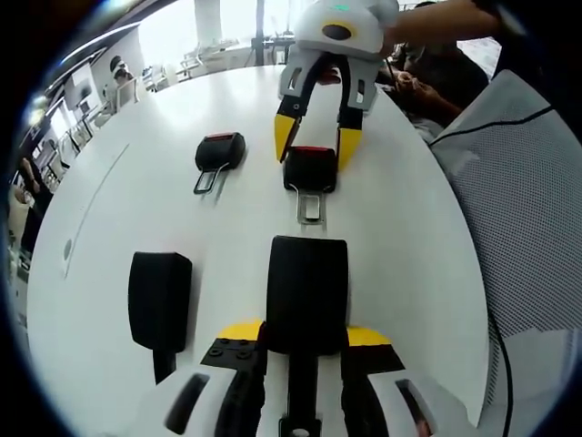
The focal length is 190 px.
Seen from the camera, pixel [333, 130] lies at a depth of 22.3 cm.
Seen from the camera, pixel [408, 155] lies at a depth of 21.2 cm.
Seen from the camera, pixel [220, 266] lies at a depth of 13.5 cm.
